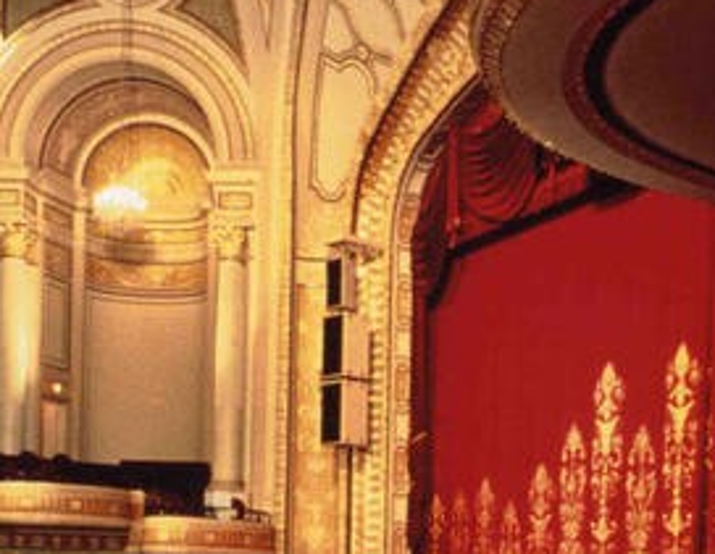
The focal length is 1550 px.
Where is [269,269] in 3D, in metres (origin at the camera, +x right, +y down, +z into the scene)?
(-1.27, -0.11, 22.58)

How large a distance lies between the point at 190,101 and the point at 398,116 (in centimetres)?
477

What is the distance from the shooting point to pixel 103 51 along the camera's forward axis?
23668 mm

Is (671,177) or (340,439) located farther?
(340,439)

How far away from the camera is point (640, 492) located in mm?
15906

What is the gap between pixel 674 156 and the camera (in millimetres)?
5163

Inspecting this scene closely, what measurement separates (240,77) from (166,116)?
7.01ft

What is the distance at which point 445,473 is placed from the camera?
19914mm

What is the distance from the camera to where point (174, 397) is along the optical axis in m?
25.3

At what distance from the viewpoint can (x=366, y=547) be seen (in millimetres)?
20873

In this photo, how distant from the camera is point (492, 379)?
19076 mm

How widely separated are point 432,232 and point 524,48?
54.5 feet

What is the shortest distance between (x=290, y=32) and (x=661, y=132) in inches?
714

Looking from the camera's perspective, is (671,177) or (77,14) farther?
(77,14)

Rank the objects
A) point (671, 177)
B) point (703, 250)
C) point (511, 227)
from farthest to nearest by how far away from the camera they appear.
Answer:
point (511, 227) > point (703, 250) > point (671, 177)

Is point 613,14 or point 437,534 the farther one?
point 437,534

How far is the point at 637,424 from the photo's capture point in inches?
635

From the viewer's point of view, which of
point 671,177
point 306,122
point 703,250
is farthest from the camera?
point 306,122

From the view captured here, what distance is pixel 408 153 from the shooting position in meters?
21.0

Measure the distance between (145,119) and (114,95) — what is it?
646mm

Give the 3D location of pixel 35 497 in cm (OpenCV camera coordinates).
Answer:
(-413, 285, 2004)

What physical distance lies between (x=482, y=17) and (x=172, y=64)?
65.3ft

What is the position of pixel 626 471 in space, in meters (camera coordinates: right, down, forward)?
(2.86, 2.06, 16.18)
